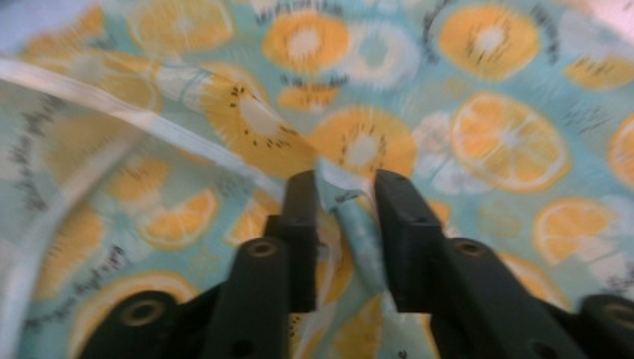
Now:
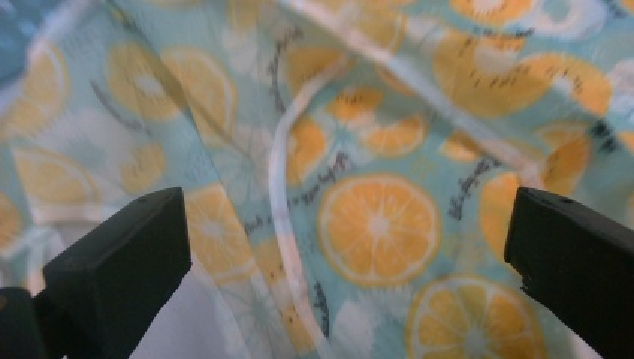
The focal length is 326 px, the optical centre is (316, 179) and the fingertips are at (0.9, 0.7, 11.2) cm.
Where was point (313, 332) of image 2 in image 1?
out of view
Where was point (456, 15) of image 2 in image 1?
[266, 61]
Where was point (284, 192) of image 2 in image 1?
[23, 313]
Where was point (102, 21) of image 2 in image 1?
out of view
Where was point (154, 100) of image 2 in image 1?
out of view
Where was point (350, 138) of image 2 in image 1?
[129, 226]
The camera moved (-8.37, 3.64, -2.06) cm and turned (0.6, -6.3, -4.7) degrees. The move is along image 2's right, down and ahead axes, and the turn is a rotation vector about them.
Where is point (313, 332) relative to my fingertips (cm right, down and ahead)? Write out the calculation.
In image 1: out of view, so can't triangulate
Depth ~ 13.0 cm
Right of the camera = (x - centre x) * depth / focal length = (313 - 316) * 13.0 / 326 = -0.1 cm
Down from the camera = (y - centre y) * depth / focal length = (332 - 179) * 13.0 / 326 = 6.1 cm
Offset = (right, down, depth) - fingertips = (-0.1, 6.1, 13.0) - (0.9, 0.7, 11.2) = (-1.0, 5.4, 1.8) cm
Between the fingers? no
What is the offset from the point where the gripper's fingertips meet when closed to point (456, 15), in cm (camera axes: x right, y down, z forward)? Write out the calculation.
In image 1: (266, 61)
Lens distortion: small
Without the rotation = (266, 61) rotated by (-0.6, 6.3, 4.7) degrees = (312, 64)
Disparity in x = 312 - 456 = -144 px
Pixels from centre = 312 - 316 = -4 px
Depth = (focal length * move right - pixels from centre * move ahead) / disparity = (326 * (-8.37) - (-4) * (-2.06)) / (-144) = (-2728.62 - 8.24) / (-144) = -2736.86 / (-144) = 19.0 cm
Right of the camera = (x - centre x) * depth / focal length = (456 - 316) * 19.0 / 326 = 8.2 cm
Down from the camera = (y - centre y) * depth / focal length = (15 - 179) * 19.0 / 326 = -9.6 cm
Offset = (right, down, depth) - fingertips = (8.2, -9.6, 19.0) - (0.9, 0.7, 11.2) = (7.3, -10.3, 7.8) cm
Between the fingers? no
